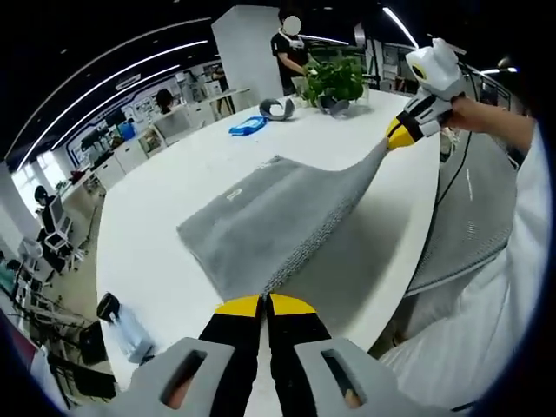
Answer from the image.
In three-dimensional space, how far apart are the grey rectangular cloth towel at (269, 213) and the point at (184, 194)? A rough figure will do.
293 mm
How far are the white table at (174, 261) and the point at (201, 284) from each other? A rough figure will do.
92 mm
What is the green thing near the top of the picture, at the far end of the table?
A leafy plant
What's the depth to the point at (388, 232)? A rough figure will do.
278 mm
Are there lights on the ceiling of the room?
Yes, there are.
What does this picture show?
Two hand-held grippers are handling a grey cloth on a white table in an office-like room with people in the background.
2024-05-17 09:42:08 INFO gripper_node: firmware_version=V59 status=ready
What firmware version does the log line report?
The log line reports firmware version V59.
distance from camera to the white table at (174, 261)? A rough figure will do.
323 mm
